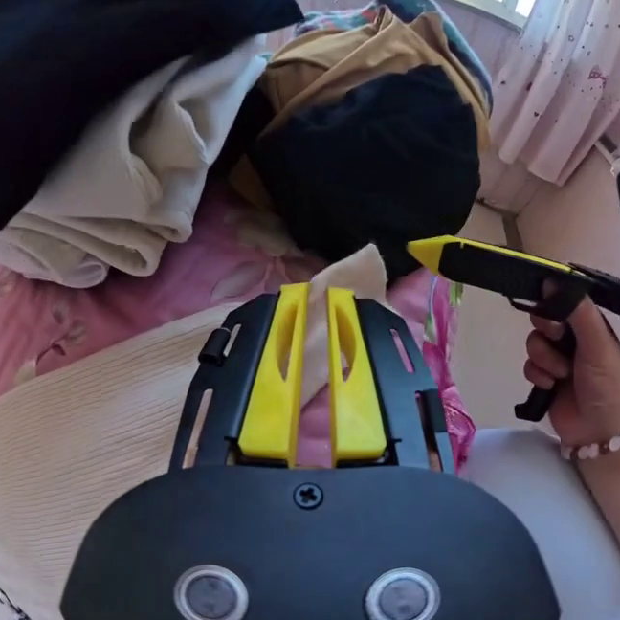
lens-to-pixel (190,261) distance (inches) = 10.3
camera depth of pixel (175,181) (inches) = 6.9
depth of pixel (209,138) (inches) = 6.2
